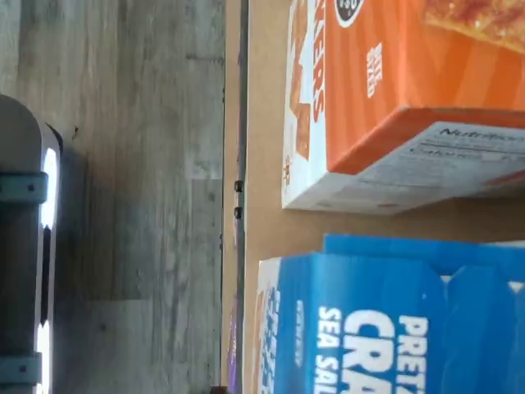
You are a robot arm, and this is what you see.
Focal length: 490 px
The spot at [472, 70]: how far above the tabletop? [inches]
Its height is 8.2 inches.

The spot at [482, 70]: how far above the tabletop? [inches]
It's 8.2 inches up.

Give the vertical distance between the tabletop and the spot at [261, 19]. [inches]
Its height is 0.0 inches.

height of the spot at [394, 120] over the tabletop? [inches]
It's 7.8 inches up.

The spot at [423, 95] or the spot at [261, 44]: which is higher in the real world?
It's the spot at [423, 95].

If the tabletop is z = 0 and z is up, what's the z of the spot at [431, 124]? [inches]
Its height is 7.8 inches.

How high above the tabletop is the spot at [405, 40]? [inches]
Its height is 8.1 inches.

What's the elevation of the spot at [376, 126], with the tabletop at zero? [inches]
Its height is 7.4 inches.

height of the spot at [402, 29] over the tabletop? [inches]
It's 8.1 inches up.

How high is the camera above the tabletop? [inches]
It's 12.6 inches up.

